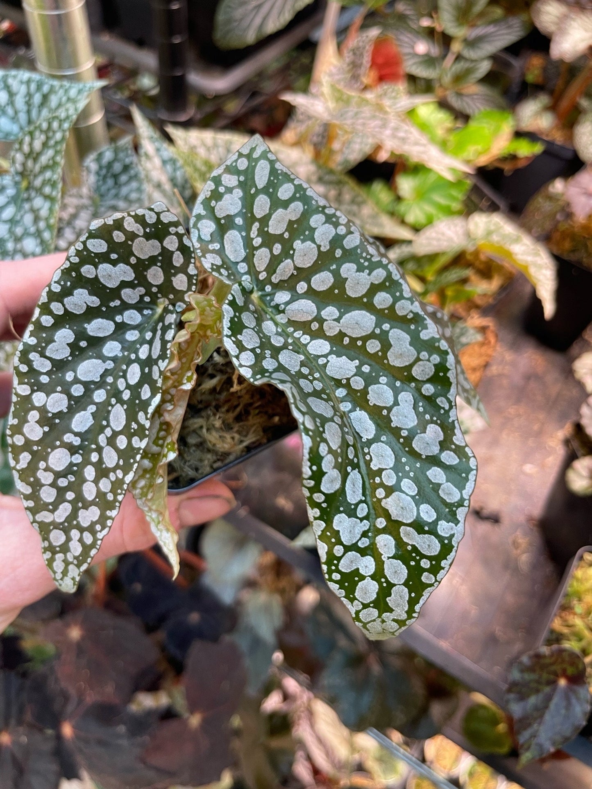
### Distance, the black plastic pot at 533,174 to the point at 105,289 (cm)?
31.3

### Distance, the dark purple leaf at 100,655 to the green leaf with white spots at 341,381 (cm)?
19.9

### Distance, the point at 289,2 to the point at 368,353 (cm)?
27.6

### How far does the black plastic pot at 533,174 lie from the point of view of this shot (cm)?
45.4

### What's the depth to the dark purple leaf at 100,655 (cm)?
34.6

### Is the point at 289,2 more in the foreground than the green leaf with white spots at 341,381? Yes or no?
no

